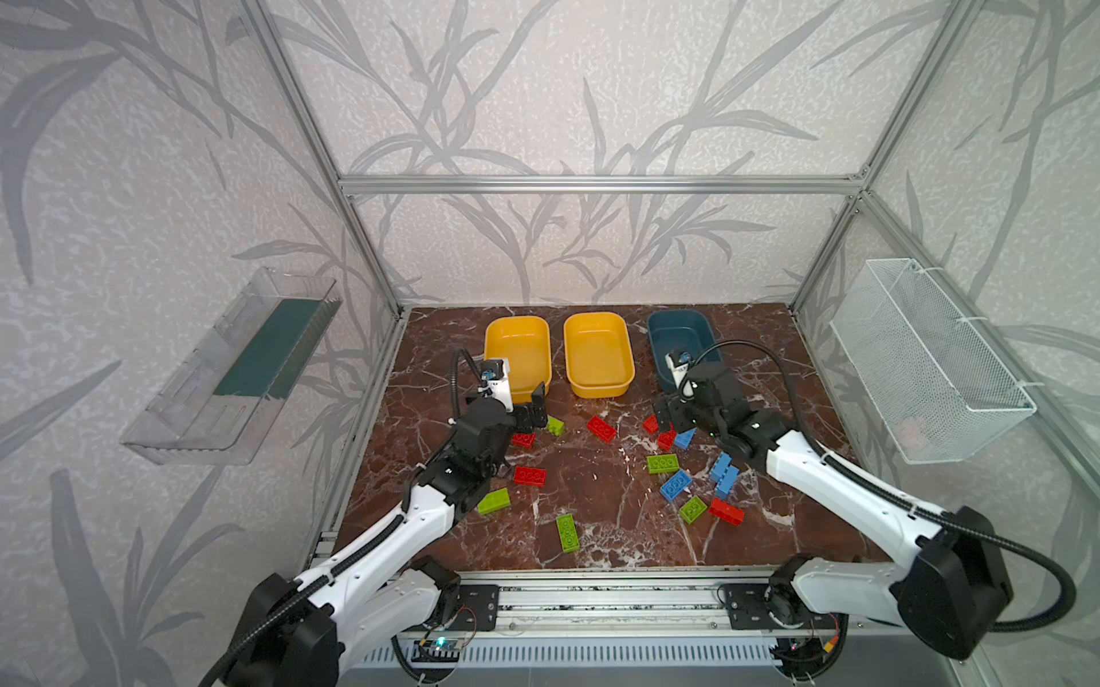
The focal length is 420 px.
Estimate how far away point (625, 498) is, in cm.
88.0
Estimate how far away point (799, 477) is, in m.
0.529
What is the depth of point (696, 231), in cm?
108.4
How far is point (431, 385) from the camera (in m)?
1.063
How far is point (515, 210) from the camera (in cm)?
103.8
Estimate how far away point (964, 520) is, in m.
0.427
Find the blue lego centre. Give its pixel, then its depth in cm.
(676, 484), 88.3 cm
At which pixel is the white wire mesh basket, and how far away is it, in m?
(943, 389), 0.635 m
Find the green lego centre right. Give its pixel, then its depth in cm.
(657, 465), 90.9 cm
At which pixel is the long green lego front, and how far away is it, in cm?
(568, 532), 81.8 cm
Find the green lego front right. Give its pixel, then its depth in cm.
(695, 508), 85.1 cm
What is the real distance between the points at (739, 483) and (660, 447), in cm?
18.0
